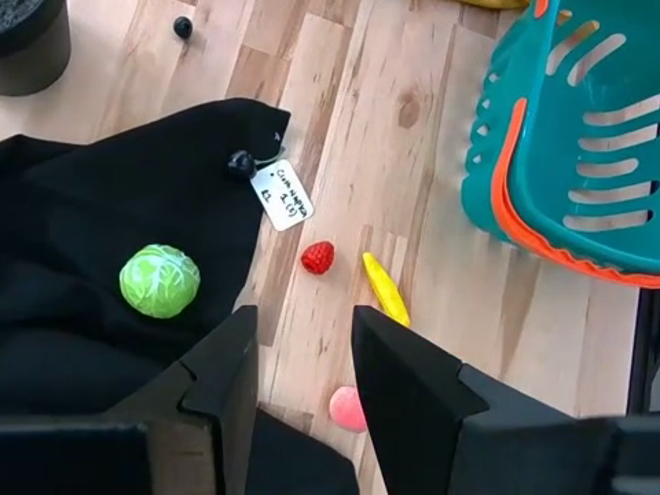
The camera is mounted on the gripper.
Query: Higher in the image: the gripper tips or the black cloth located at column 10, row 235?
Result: In the image, the black cloth located at column 10, row 235 appears higher than the gripper tips.
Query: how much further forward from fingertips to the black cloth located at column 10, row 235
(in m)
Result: The black cloth located at column 10, row 235 is 0.185 meters ahead.
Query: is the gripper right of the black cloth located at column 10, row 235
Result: Yes.
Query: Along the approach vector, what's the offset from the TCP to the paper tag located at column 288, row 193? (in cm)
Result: Still 25.1 centimeters.
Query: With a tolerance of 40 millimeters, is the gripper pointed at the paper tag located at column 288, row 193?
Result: Yes.
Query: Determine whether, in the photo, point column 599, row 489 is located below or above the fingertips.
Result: Point column 599, row 489 appears below the fingertips in the photo.
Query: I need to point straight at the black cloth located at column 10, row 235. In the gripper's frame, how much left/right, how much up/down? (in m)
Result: You'd move 0.186 meters to the left and 0.036 meters down.
